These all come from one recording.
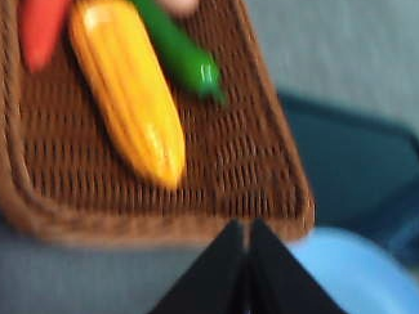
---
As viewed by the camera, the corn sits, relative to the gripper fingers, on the left.
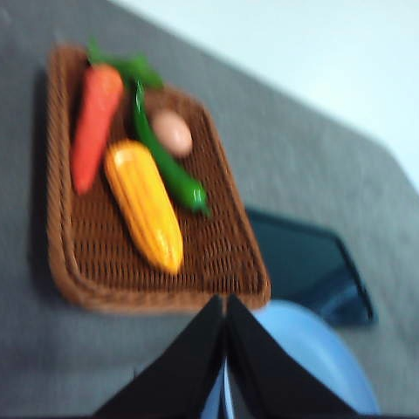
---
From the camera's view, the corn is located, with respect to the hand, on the left.
